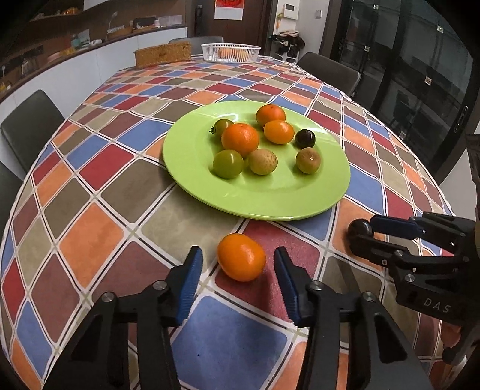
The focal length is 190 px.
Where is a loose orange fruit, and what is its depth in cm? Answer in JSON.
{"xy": [241, 257], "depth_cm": 11.1}
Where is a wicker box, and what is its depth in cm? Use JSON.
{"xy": [163, 54], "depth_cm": 54.7}
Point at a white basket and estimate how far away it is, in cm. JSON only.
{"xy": [230, 52], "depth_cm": 55.0}
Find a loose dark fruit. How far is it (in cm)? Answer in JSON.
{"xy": [358, 228], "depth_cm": 14.0}
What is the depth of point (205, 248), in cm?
14.0
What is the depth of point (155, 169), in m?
0.187
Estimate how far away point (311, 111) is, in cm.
32.2
